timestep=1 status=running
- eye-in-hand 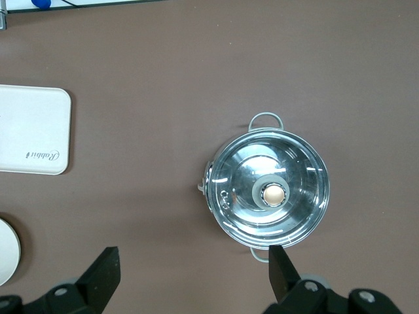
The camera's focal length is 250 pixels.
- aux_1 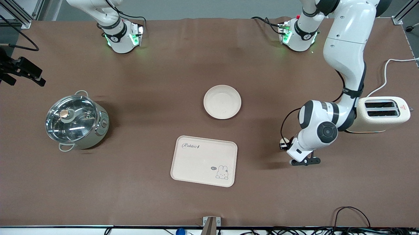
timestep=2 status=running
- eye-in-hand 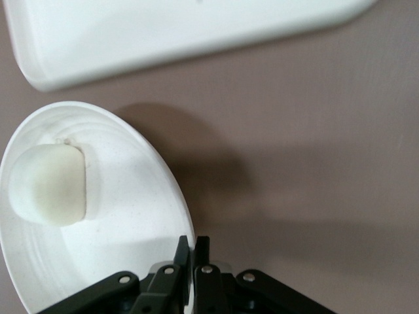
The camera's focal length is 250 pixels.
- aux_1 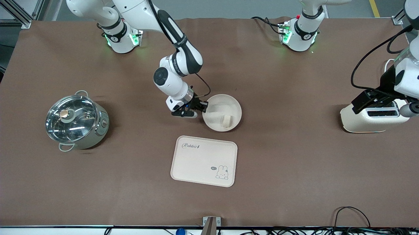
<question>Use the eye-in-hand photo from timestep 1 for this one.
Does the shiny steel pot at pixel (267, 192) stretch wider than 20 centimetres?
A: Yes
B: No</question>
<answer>A</answer>
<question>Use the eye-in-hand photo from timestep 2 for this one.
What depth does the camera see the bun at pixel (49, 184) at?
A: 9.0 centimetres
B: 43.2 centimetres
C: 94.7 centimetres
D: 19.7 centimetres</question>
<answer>D</answer>
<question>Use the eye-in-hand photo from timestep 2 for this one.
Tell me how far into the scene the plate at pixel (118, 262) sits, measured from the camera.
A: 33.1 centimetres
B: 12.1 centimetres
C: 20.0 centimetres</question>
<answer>C</answer>
